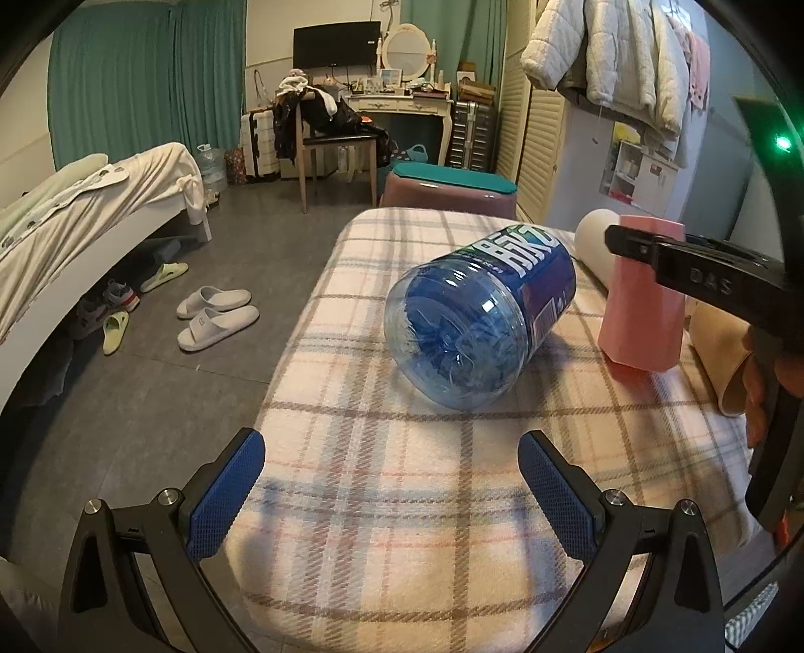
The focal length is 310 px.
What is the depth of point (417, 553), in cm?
10.0
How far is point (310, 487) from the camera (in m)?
0.118
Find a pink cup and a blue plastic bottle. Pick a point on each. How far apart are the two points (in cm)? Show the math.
Pink cup: at (642, 306), depth ≈ 14.3 cm
Blue plastic bottle: at (482, 322), depth ≈ 11.7 cm
Gap across the image ≈ 12.1 cm
Depth gap = 14.3 - 11.7 = 2.6 cm
Distance = √(gap across the image² + depth gap²) = √(12.1² + 2.6²) = 12.4 cm
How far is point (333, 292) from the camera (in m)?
0.215
